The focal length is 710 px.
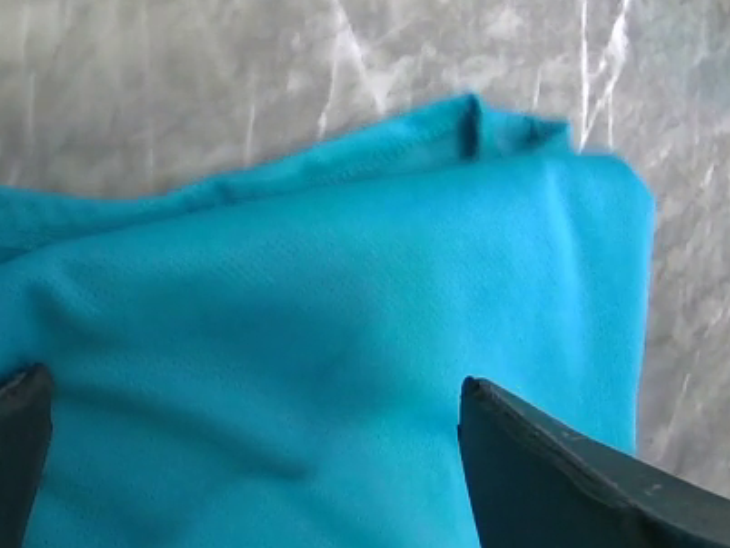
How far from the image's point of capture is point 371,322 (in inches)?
7.50

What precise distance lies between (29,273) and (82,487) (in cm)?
5.0

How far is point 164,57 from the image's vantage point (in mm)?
169

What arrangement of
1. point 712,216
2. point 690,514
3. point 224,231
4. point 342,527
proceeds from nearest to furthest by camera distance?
point 690,514 < point 224,231 < point 342,527 < point 712,216

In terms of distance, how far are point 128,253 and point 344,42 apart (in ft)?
0.316

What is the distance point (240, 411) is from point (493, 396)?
6.9cm

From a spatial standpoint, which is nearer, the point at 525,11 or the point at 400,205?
the point at 400,205

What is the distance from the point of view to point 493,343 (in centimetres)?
22.5

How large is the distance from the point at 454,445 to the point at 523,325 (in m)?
0.046

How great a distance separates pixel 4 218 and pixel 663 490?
0.128 m

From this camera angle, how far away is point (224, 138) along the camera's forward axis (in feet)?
0.596

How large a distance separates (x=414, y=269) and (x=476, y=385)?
0.061 metres

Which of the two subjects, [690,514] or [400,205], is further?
[400,205]

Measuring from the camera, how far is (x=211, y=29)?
0.586 ft

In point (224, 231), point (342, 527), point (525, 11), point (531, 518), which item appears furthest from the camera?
point (525, 11)

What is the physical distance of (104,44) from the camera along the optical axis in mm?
159

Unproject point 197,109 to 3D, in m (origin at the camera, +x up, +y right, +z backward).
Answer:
(0.041, -0.042, -0.176)

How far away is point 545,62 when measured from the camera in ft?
0.911

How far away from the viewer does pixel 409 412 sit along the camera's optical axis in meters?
0.204

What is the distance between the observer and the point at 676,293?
358 mm

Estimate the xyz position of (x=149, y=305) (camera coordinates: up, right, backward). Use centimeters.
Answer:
(-0.7, -4.8, -15.5)

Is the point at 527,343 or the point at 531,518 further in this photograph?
the point at 527,343

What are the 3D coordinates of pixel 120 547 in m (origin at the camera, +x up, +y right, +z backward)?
(-0.063, -0.056, -0.156)
